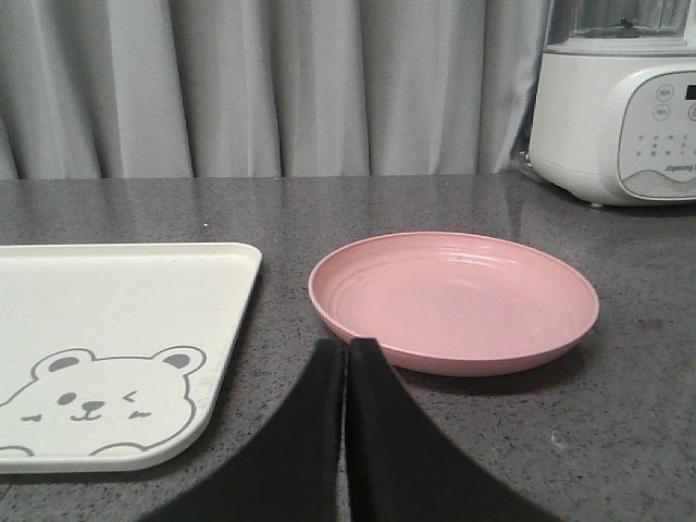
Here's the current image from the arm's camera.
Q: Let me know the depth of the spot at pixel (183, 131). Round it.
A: 75 centimeters
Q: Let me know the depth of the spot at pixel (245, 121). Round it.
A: 76 centimeters
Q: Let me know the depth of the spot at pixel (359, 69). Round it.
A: 72 centimeters
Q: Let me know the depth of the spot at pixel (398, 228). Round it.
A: 57 centimeters
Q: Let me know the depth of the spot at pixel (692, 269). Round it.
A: 47 centimeters
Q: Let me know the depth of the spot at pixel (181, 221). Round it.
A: 60 centimeters
